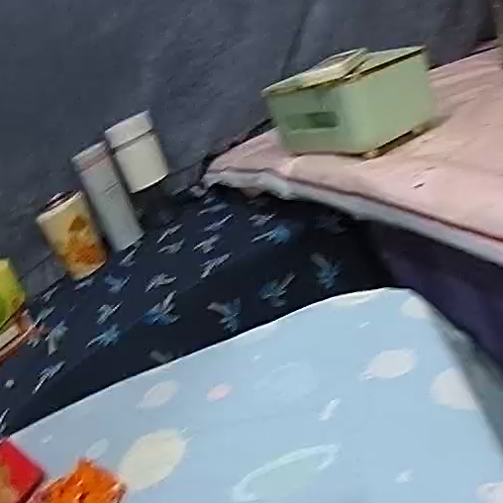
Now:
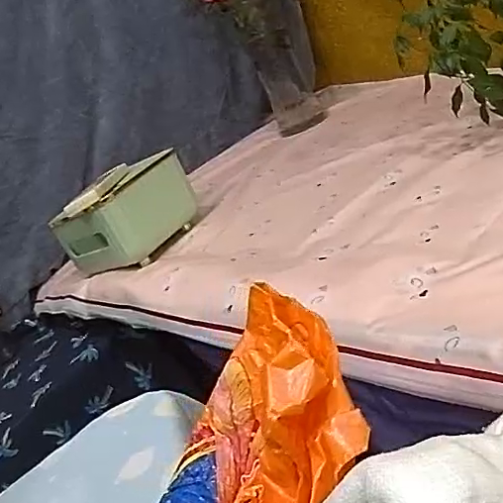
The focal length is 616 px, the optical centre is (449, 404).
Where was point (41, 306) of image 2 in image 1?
[216, 176]
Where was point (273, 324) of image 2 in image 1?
moved
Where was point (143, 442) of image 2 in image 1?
[393, 340]
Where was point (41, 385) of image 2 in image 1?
[214, 256]
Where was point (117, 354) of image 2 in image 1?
[306, 243]
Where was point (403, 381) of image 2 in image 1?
out of view
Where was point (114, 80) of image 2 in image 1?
out of view
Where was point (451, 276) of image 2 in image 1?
out of view
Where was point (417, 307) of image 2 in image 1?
out of view
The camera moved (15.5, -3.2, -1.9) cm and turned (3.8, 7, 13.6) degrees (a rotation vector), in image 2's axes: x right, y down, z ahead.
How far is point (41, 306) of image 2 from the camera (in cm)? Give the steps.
Match in image 1: (216, 176)
Lens distortion: too large to triangulate
Estimated depth ≈ 93.4 cm
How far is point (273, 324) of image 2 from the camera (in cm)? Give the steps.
Match in image 1: it moved, so can't triangulate
Estimated depth ≈ 17.6 cm
